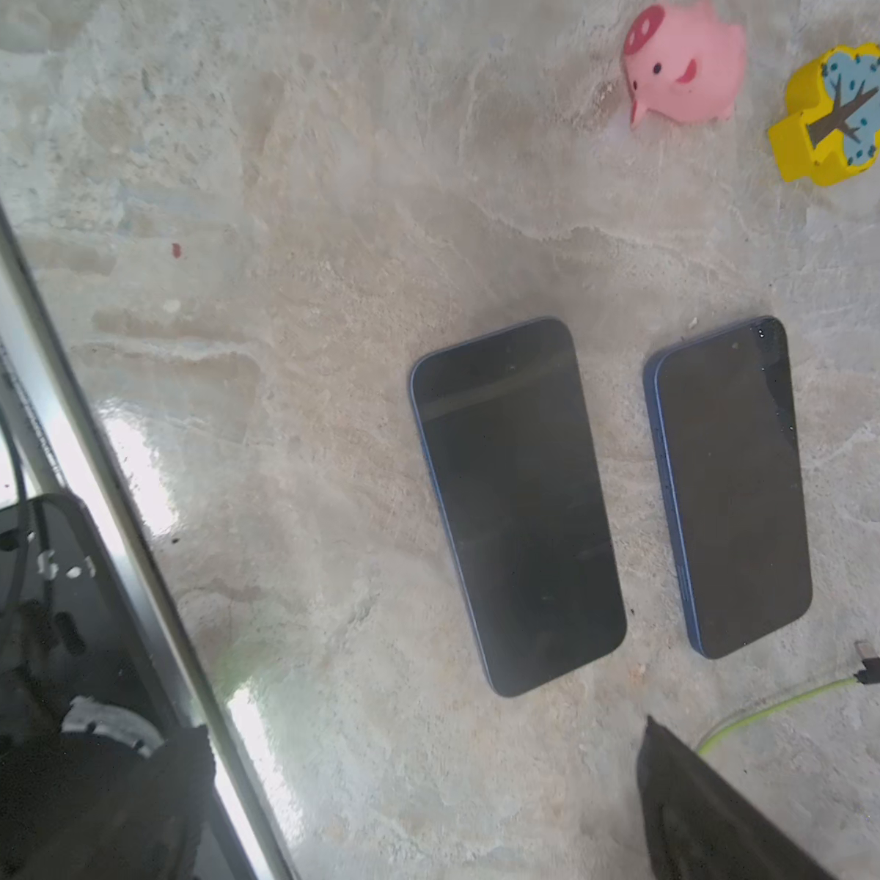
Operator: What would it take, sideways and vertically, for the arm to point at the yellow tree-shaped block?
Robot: 17.3 cm to the right, 11.1 cm up.
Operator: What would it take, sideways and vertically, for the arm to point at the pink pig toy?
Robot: 9.3 cm to the right, 13.1 cm up.
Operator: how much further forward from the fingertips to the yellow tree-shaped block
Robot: 18.3 cm.
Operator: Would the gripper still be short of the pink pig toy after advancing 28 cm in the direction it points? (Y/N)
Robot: N.
